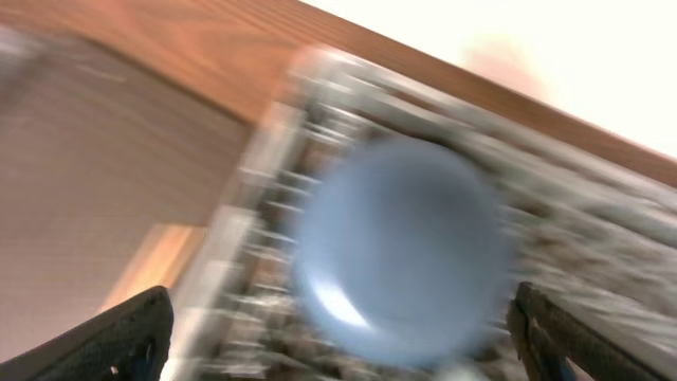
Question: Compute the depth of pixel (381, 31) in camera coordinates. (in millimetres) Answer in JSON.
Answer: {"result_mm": 419}

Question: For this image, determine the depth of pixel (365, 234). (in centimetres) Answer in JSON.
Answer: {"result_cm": 26.0}

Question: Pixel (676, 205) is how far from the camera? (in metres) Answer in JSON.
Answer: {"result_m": 0.325}

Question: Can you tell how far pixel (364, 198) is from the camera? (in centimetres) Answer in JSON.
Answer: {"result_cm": 26.7}

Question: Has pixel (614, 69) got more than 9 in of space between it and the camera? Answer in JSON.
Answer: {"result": true}

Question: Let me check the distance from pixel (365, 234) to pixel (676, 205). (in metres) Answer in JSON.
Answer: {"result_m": 0.310}

